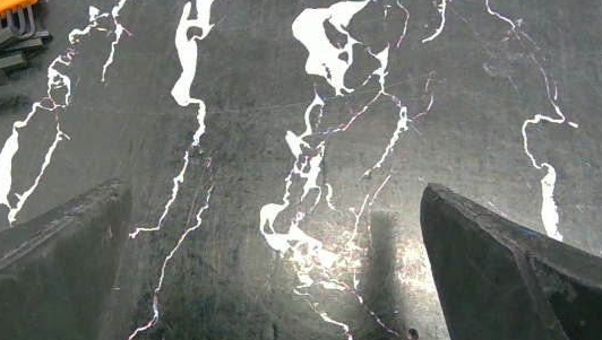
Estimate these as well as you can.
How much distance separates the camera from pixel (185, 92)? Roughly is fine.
Approximately 18 cm.

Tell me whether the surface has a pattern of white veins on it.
Yes, it does.

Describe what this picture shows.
Two dark gripper fingers reach in from the sides over a black, marble-patterned surface with white veins, and part of an orange and black object shows in the top left corner.

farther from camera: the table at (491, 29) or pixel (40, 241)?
The table at (491, 29).

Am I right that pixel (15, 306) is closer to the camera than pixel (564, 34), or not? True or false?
True.

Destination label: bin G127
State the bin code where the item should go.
The item should go to bin G127.

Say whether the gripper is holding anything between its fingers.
No, nothing is between them.

